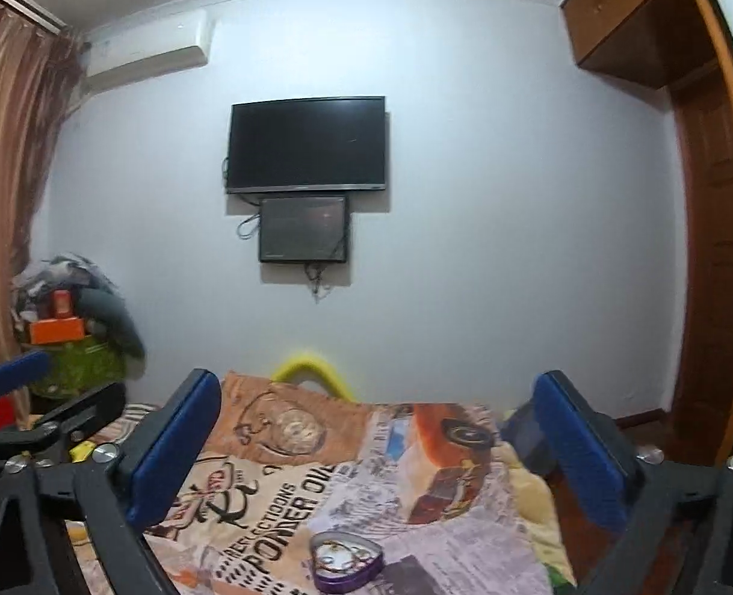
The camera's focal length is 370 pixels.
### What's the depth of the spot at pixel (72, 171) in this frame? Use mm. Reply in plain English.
The spot at pixel (72, 171) lies at roughly 1630 mm from the camera.

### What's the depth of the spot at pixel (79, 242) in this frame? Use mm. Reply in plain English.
The spot at pixel (79, 242) lies at roughly 1665 mm from the camera.

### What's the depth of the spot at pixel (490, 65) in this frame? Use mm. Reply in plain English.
The spot at pixel (490, 65) lies at roughly 1525 mm from the camera.

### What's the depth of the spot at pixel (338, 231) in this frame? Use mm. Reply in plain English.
The spot at pixel (338, 231) lies at roughly 1562 mm from the camera.

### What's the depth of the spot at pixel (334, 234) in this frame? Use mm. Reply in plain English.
The spot at pixel (334, 234) lies at roughly 1564 mm from the camera.

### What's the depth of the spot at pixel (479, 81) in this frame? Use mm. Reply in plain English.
The spot at pixel (479, 81) lies at roughly 1537 mm from the camera.

